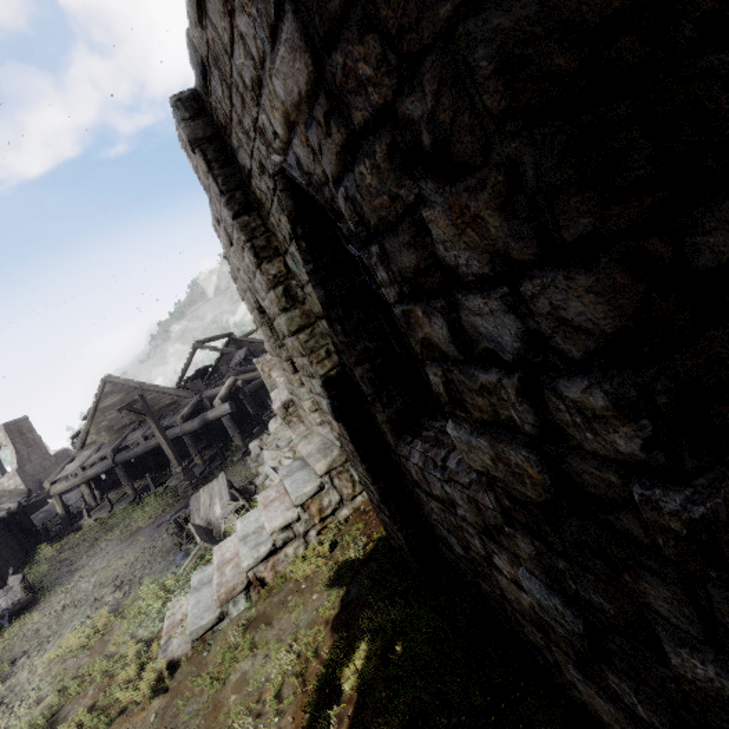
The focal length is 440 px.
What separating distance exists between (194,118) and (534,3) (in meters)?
5.54

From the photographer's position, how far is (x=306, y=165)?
337cm

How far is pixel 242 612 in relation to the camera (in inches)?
365

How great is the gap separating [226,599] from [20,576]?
11295mm

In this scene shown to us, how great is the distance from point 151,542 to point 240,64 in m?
16.5

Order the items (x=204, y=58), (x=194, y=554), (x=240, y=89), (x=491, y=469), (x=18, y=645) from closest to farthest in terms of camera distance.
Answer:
(x=491, y=469) → (x=240, y=89) → (x=204, y=58) → (x=194, y=554) → (x=18, y=645)

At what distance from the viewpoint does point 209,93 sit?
4.90 meters

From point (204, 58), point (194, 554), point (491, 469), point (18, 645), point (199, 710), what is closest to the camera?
point (491, 469)

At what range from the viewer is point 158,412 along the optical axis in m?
24.7

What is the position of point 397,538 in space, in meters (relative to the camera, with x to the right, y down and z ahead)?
(0.49, 2.54, 6.68)

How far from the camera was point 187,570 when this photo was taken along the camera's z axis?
12161 millimetres

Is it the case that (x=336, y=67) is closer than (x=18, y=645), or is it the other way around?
(x=336, y=67)

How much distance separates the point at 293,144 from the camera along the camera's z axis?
133 inches

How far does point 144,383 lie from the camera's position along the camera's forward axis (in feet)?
80.0

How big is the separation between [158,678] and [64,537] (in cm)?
1829

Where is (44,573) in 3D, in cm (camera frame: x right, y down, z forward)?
(-1301, 845, 1869)

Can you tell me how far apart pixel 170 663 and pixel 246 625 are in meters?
1.71

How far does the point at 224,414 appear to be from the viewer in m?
21.3

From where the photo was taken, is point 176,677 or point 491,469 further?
point 176,677

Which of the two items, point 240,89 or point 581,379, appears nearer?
point 581,379

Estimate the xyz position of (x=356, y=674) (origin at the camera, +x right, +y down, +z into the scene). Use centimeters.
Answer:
(-10, 403, 607)

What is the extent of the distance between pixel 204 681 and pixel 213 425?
16905 mm

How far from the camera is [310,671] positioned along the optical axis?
22.1 feet
